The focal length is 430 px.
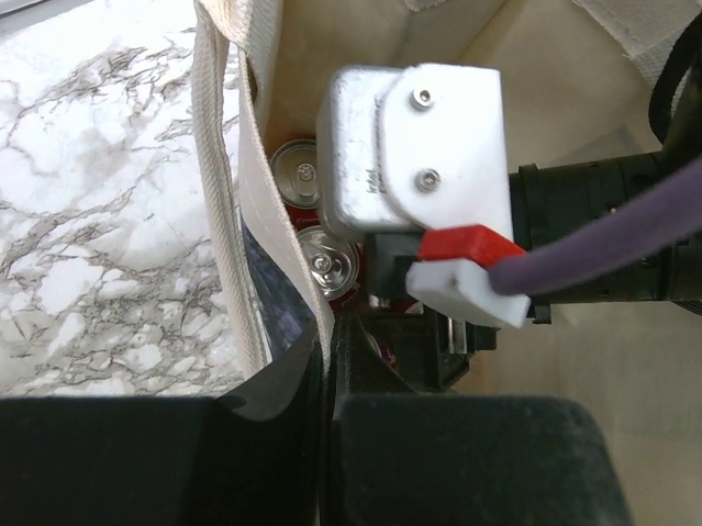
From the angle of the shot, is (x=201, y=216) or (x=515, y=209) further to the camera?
(x=201, y=216)

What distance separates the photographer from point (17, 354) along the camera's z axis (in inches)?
14.47

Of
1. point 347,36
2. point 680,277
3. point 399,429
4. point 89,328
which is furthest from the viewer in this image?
point 89,328

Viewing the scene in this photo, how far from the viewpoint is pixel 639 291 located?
5.97 inches

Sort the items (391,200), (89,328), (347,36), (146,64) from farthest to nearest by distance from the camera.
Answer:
(146,64) → (89,328) → (347,36) → (391,200)

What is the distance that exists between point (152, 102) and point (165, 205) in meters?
0.108

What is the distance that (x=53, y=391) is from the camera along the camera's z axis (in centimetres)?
36.5

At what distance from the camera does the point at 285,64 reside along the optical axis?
0.239 metres

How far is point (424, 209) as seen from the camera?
0.098 metres

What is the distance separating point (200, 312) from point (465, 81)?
1.132 feet

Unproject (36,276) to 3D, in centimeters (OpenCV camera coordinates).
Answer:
(-27.9, 1.2, 38.1)

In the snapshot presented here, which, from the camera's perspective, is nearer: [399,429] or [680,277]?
[399,429]

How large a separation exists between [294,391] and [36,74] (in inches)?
19.42

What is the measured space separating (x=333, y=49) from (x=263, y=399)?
0.190 m

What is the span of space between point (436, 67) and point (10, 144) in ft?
1.491

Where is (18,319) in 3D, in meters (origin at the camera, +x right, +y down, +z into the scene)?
(-0.289, 0.049, 0.373)

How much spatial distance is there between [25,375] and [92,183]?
0.583 feet

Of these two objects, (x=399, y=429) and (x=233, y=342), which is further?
(x=233, y=342)

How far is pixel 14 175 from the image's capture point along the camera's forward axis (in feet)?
1.300

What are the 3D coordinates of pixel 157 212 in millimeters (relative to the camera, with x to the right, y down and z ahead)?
(-182, -47, 406)

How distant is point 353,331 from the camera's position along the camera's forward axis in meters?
0.121

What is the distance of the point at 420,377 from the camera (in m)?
0.152

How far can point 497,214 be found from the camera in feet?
0.337
